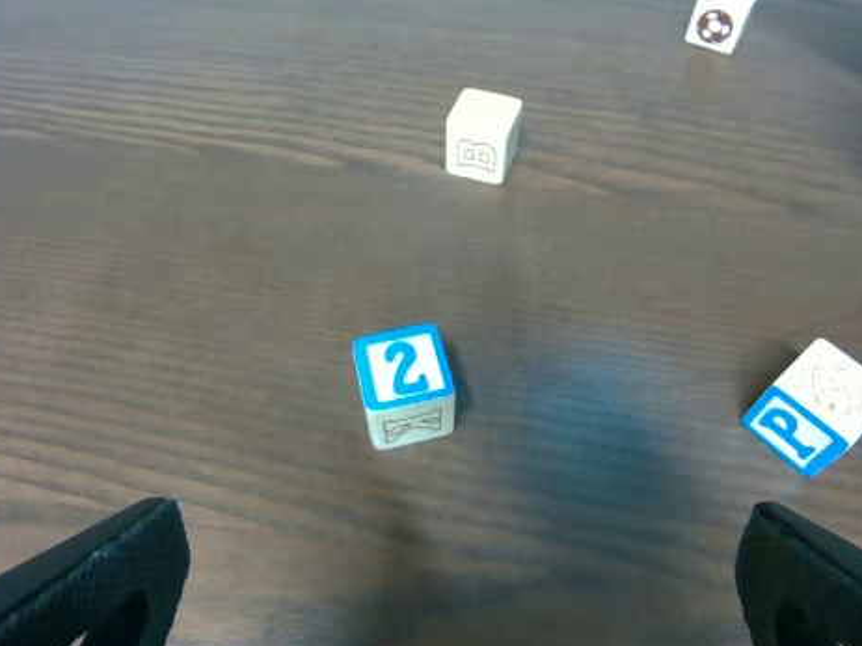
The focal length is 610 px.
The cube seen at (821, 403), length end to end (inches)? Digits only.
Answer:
1.6
